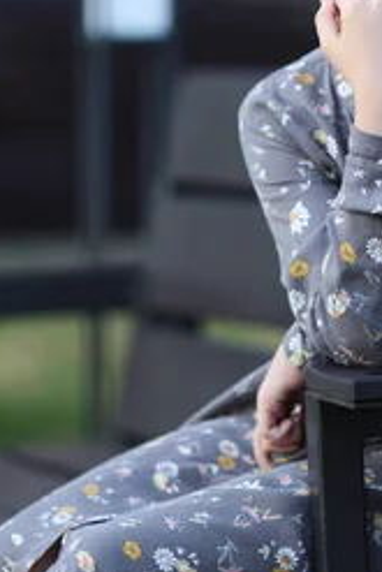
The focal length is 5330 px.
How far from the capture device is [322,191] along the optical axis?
242 inches

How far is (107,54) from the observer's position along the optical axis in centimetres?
2486

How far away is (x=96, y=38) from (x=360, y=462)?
7475 mm

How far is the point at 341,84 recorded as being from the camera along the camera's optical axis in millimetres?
6369

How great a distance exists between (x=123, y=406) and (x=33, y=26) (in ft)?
54.8

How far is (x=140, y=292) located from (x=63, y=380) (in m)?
8.13

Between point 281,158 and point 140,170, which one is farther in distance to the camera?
point 140,170

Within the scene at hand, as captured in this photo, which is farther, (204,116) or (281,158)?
(204,116)

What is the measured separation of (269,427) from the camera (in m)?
6.25

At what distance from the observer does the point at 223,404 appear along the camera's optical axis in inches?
265

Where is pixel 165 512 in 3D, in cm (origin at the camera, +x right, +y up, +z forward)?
(-3, -24, 577)

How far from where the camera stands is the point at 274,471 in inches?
239

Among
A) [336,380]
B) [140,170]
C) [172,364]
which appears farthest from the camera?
[140,170]

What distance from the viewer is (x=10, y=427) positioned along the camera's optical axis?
15066mm

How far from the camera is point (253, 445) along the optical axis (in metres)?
6.43

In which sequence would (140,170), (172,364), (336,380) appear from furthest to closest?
(140,170) > (172,364) > (336,380)

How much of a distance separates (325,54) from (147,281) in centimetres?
315

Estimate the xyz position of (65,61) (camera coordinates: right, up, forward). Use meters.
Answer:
(-0.60, 1.08, 25.66)

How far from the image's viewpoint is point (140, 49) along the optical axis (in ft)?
82.5

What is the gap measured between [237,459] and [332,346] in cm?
70

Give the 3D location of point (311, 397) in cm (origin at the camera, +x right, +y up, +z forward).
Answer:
(13, -12, 570)

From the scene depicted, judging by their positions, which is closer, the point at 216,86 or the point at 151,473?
the point at 151,473

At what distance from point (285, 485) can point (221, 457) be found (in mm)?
463
